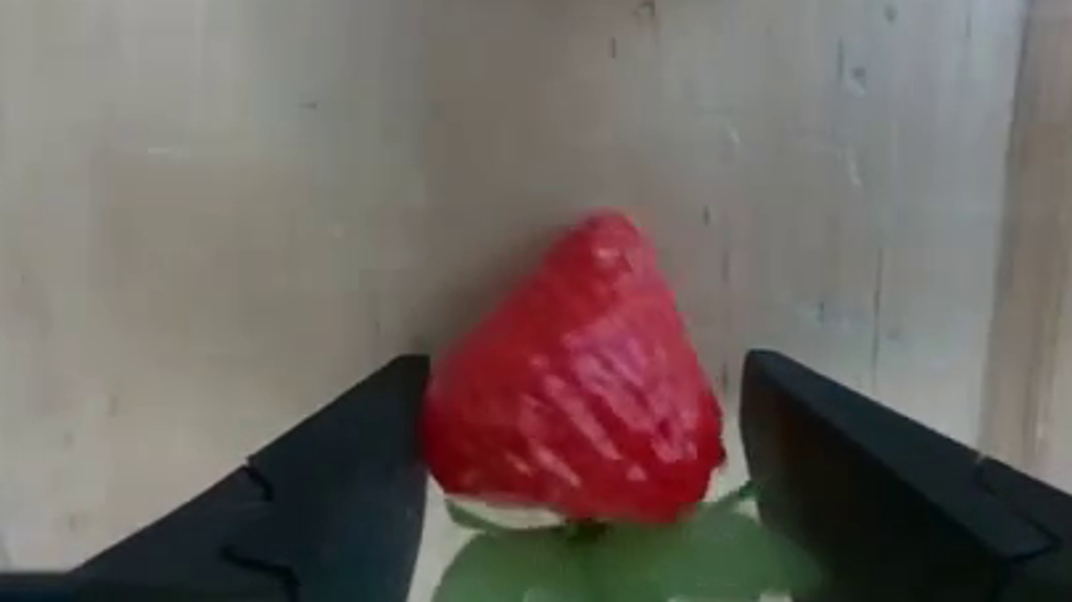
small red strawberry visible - True.
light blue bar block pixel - Light blue bar block not visible.
